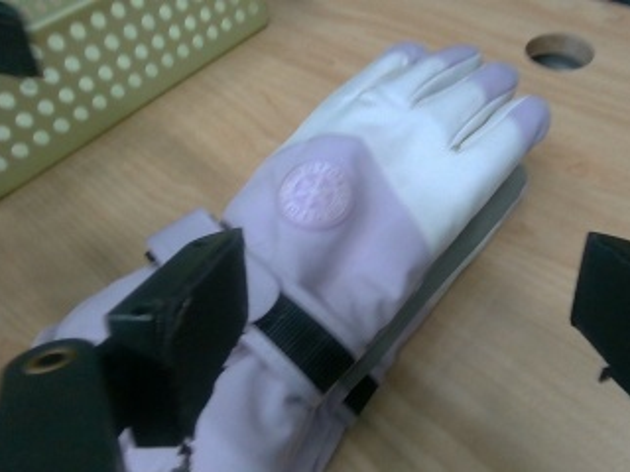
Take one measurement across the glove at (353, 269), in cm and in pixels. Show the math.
True size ≈ 10.1 cm
Endpoints: (242, 189), (421, 318)
Size in pixels = sqrt((421 - 242)^2 + (318 - 189)^2) = 221 px
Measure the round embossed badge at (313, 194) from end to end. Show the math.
True size ≈ 2.7 cm
Endpoints: (280, 194), (351, 194)
Size in pixels = 351 - 280 = 71 px
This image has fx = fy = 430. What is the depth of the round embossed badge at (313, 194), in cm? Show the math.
Depth = focal length * true size / size in pixels = 430 * 2.7 / 71 = 16.4 cm
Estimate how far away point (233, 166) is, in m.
0.289
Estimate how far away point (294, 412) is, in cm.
13.5
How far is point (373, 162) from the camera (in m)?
0.175
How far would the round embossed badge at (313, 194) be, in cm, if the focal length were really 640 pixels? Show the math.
Depth = focal length * true size / size in pixels = 640 * 2.7 / 71 = 24.3 cm
